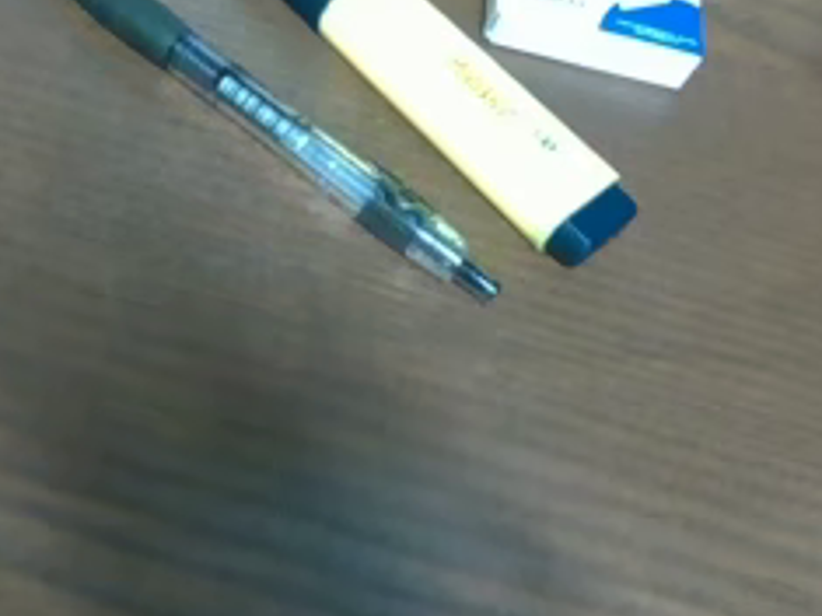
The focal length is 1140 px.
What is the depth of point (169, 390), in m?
0.217
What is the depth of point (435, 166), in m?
0.259
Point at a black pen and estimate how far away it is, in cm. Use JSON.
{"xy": [138, 19], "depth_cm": 25.5}
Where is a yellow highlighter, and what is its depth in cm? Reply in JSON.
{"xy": [463, 99], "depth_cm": 25.5}
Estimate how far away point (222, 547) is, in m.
0.202
